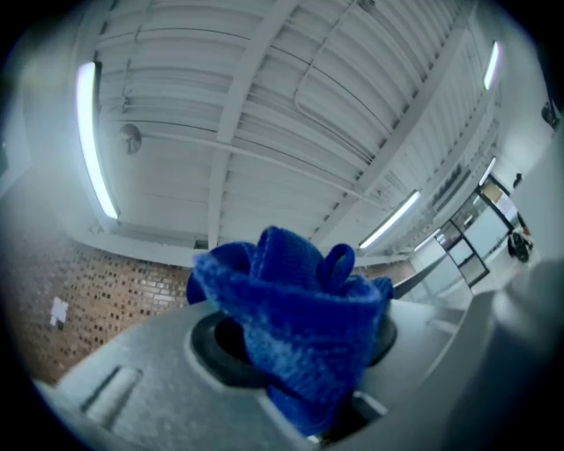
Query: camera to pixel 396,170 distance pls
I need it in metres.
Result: 1.319 metres
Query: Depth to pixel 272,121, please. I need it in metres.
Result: 0.811 metres
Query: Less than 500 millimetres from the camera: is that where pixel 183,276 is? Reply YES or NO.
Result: NO
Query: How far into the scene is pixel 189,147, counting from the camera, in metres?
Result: 0.779 metres
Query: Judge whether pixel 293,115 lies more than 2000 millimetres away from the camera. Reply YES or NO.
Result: NO
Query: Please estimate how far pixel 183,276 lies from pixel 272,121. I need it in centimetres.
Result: 166.1 centimetres
